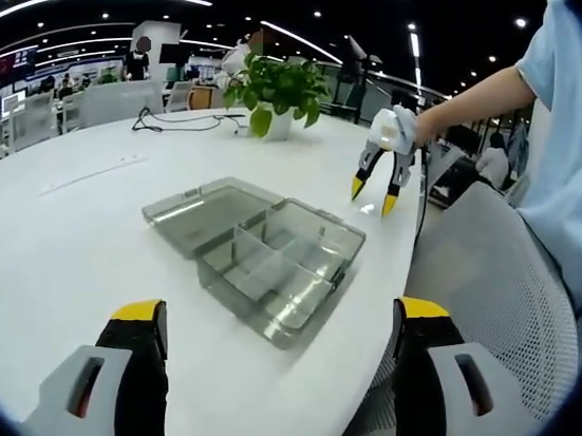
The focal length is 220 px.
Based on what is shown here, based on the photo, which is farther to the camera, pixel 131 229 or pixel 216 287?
pixel 131 229

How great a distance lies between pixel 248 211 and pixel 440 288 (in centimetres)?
27.8

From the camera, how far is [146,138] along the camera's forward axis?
55.1 cm

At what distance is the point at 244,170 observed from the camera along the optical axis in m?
0.464

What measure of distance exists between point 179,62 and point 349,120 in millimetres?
3017

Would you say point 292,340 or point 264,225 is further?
point 264,225

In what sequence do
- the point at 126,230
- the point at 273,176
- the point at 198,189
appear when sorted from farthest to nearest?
the point at 273,176 → the point at 198,189 → the point at 126,230

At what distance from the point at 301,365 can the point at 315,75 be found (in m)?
0.749

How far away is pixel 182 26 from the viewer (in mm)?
3265

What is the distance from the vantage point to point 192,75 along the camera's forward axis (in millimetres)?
3717

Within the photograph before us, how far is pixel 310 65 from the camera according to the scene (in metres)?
0.606

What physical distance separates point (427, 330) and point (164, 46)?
13.703 ft

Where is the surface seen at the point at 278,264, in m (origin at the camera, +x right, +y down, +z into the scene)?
(-0.011, 0.043, 0.204)

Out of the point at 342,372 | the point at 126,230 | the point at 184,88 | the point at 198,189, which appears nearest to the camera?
the point at 342,372

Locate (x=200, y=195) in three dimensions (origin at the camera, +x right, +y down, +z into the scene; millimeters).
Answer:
(-130, -31, 299)

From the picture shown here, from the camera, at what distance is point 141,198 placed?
300 mm

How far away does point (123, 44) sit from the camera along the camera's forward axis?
2.751m

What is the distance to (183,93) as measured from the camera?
2.281 metres

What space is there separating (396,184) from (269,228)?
9.70 inches

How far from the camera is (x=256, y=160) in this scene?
1.716 feet

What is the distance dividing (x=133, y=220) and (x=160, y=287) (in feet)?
0.430

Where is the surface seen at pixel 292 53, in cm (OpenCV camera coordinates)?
(8.2, -381.3, 415.1)

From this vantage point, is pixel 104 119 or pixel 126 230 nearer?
pixel 126 230
